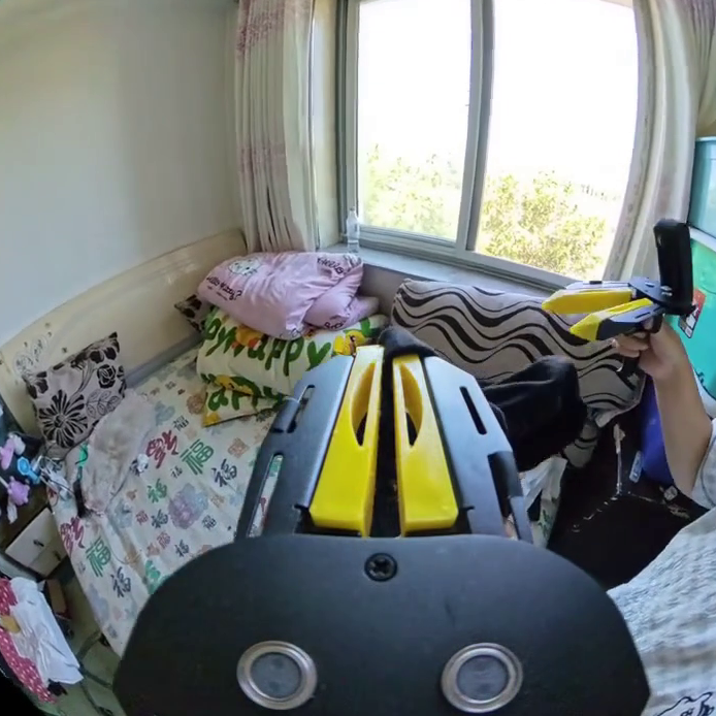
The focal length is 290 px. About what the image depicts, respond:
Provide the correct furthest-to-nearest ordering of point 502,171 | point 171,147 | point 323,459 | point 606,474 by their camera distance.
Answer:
point 171,147 → point 502,171 → point 606,474 → point 323,459

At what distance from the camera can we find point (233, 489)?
0.861 meters

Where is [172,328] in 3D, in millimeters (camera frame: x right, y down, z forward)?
(-1008, -144, 1396)

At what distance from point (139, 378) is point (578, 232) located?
6.757 feet

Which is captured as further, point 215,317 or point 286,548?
point 215,317

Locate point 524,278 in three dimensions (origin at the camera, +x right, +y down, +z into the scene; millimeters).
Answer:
(650, -310, 985)

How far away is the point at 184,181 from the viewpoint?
3.920ft

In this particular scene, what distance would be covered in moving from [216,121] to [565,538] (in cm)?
238.3

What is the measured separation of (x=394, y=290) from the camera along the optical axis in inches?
45.06

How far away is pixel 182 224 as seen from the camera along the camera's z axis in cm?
129.1

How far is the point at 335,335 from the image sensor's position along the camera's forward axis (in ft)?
3.349

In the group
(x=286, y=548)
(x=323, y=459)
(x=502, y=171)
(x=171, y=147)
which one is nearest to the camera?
(x=286, y=548)

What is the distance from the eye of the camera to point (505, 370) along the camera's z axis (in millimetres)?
826

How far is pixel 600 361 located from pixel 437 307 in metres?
0.544

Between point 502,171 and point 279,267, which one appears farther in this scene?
point 279,267

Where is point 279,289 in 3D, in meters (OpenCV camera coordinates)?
(-0.291, -0.246, 1.020)

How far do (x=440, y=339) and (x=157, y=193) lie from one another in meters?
1.499

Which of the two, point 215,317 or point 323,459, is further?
point 215,317

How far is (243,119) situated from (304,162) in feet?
1.385

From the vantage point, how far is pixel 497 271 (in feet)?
3.416

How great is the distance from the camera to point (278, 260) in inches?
47.29

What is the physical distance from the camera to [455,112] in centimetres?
80.5

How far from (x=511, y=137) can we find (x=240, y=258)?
125.4cm
